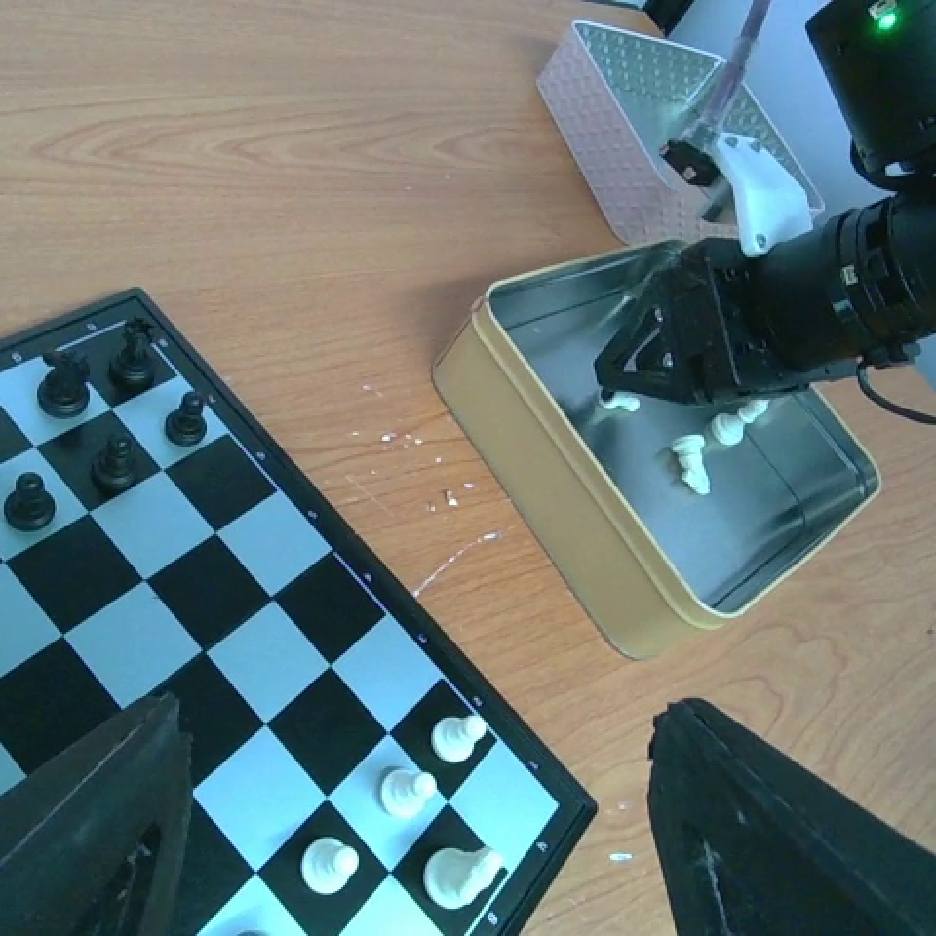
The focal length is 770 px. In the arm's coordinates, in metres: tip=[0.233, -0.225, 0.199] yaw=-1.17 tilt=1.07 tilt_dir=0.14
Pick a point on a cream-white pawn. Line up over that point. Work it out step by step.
Cream-white pawn: pixel (459, 876)
Going straight down, the gripper lands at: (189, 872)
Gap right in the image ≈ 0.083 m
Gap up in the image ≈ 0.001 m
Image right, in the arm's axes = (cos(yaw), sin(yaw)) = (cos(-1.17), sin(-1.17)) = (0.390, -0.921)
Image up, in the arm's axes = (-sin(yaw), cos(yaw)) = (0.921, 0.390)
Move = gap right × image right + gap up × image up = 0.083 × (0.390, -0.921) + 0.001 × (0.921, 0.390) = (0.033, -0.076) m
Target = tip + move = (0.233, -0.225) + (0.033, -0.076) = (0.266, -0.301) m
Distance to move = √(0.033² + (-0.076)²) = 0.083 m
Lined up before the move (within 0.02 m)? 0.083 ≥ 0.02, so no
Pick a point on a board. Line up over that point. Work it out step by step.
Board: pixel (215, 585)
Going straight down, the gripper lands at: (189, 872)
Gap right in the image ≈ -0.005 m, after correcting for the viewing angle (in raw pixels, the point is right of the landing spot)
Gap up in the image ≈ 0.091 m
Image right, in the arm's axes = (cos(yaw), sin(yaw)) = (cos(-1.17), sin(-1.17)) = (0.390, -0.921)
Image up, in the arm's axes = (-sin(yaw), cos(yaw)) = (0.921, 0.390)
Move = gap right × image right + gap up × image up = -0.005 × (0.390, -0.921) + 0.091 × (0.921, 0.390) = (0.082, 0.040) m
Target = tip + move = (0.233, -0.225) + (0.082, 0.040) = (0.315, -0.185) m
Distance to move = √(0.082² + 0.040²) = 0.091 m
Lined up before the move (within 0.02 m)? 0.091 ≥ 0.02, so no
